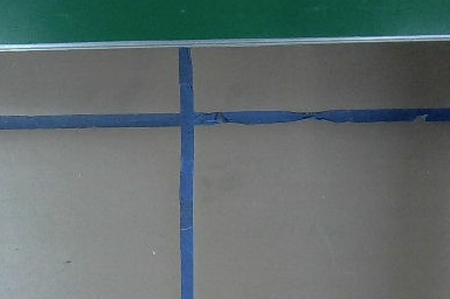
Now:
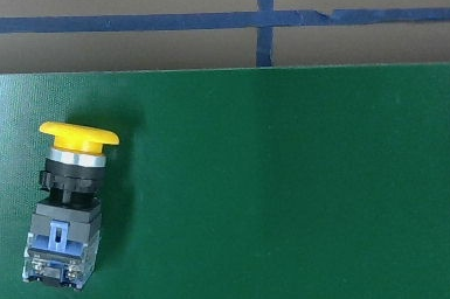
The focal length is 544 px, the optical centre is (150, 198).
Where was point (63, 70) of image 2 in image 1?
out of view
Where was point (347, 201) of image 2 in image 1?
out of view
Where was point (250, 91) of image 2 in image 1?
out of view
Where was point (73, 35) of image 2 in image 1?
out of view
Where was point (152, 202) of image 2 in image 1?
out of view
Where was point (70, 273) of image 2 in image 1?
moved
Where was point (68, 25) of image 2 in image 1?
out of view
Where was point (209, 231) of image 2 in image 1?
out of view
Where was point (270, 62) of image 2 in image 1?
out of view
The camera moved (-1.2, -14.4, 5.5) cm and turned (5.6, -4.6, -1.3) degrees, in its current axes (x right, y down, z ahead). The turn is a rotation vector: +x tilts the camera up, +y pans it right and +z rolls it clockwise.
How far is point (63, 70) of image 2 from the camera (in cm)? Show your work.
Same point in image 1: out of view, so can't triangulate
Estimated depth ≈ 35.5 cm
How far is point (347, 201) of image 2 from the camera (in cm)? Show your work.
Same point in image 1: out of view, so can't triangulate
Estimated depth ≈ 28.0 cm
